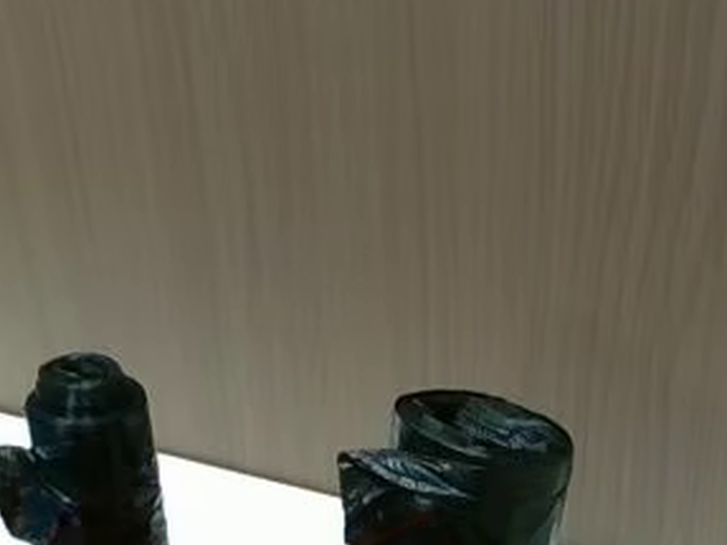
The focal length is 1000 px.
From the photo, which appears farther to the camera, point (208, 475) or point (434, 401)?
point (208, 475)

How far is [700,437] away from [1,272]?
39.8 cm

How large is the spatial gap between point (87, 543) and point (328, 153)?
9.00 inches

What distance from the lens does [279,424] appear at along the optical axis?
0.534 meters

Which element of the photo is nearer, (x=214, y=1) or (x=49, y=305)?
(x=214, y=1)

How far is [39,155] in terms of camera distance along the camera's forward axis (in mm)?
545

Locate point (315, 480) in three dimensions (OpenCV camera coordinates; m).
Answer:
(-0.026, 0.113, 0.537)

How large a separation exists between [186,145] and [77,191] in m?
0.083

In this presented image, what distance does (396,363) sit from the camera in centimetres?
48.8

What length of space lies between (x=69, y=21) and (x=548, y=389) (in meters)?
0.296

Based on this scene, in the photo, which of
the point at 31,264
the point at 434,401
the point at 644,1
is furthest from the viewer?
the point at 31,264

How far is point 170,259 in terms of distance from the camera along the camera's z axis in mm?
528

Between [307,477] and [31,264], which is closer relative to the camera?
[307,477]

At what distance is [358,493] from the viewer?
0.847 feet

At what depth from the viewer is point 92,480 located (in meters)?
0.290

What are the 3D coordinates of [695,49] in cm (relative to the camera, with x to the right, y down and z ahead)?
(11.6, -7.8, 38.8)

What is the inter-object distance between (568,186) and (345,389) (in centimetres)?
15.3

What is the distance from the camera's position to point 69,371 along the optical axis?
11.92 inches

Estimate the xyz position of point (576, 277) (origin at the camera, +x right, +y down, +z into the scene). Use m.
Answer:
(0.086, 0.003, 0.436)

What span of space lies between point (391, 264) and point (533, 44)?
0.116 metres

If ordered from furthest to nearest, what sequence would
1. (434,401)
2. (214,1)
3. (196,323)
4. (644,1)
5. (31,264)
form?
(31,264)
(196,323)
(214,1)
(644,1)
(434,401)

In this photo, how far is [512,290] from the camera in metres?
0.449

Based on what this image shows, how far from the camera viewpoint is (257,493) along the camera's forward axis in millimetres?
537
